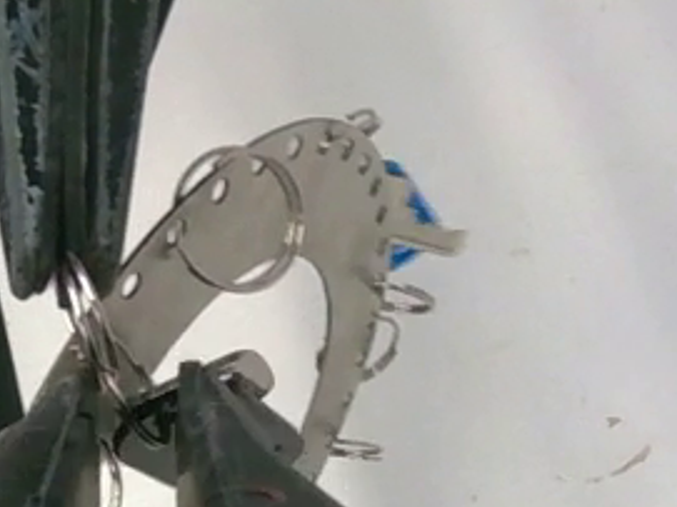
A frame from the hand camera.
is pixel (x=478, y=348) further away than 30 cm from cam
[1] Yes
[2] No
1

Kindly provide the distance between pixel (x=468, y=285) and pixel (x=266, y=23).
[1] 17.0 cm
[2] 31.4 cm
1

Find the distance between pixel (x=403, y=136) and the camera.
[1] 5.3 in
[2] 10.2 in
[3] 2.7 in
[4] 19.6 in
4

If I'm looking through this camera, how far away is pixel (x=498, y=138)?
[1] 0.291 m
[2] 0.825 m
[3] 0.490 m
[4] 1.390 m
3

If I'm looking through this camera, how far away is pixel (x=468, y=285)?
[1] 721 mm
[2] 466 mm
2

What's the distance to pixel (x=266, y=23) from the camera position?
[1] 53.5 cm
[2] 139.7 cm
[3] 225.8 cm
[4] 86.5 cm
1

